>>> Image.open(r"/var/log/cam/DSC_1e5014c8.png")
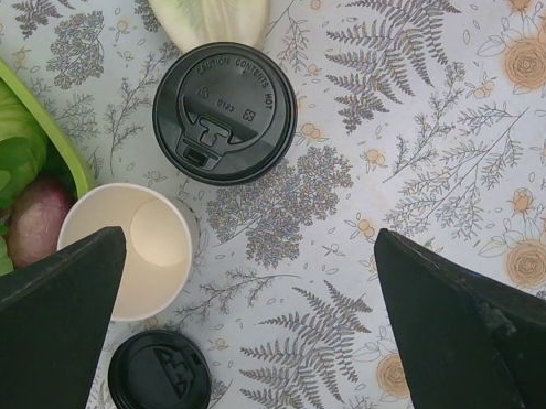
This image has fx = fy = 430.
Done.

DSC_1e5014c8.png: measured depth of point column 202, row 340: 15.2 inches
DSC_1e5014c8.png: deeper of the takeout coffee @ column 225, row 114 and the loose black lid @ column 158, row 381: the loose black lid
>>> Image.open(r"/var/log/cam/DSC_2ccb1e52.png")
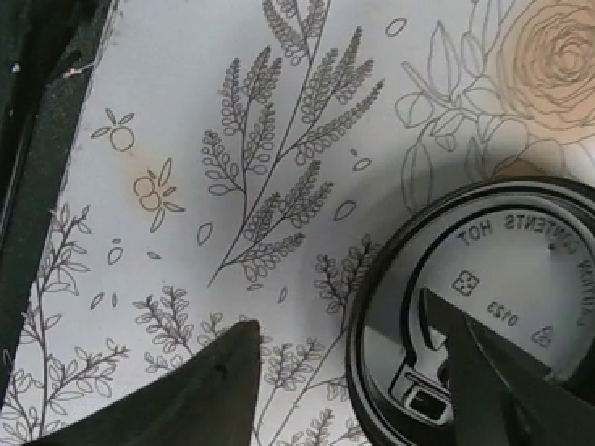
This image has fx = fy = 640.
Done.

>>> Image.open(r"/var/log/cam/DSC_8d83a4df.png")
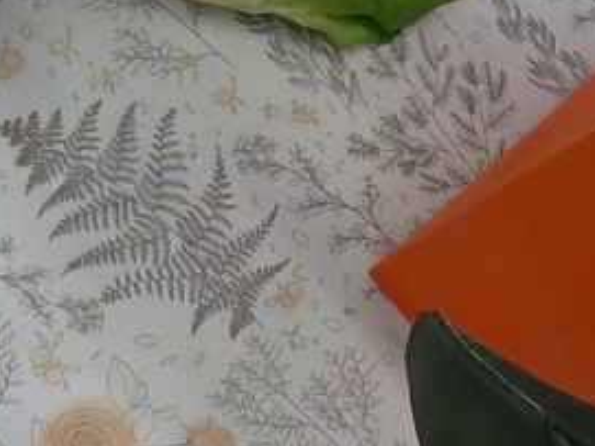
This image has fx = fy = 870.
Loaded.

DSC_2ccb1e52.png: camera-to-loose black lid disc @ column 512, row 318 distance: 7.0 inches
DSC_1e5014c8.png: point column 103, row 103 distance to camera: 14.7 inches
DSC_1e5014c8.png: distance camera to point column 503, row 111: 14.7 inches
